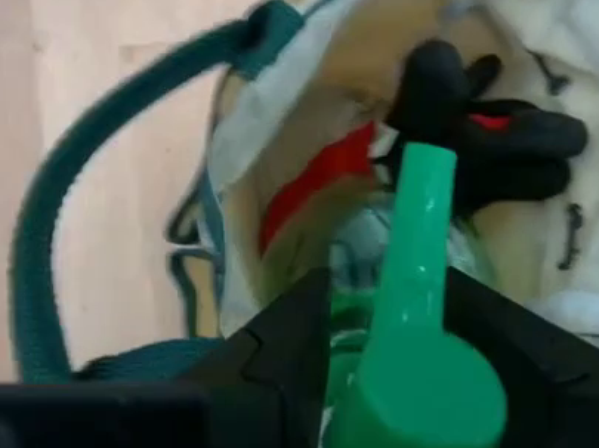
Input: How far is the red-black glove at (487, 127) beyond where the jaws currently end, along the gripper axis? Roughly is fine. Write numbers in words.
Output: Eighty-four millimetres.
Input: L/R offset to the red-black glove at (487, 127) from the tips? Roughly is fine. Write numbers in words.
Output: Forty-eight millimetres right.
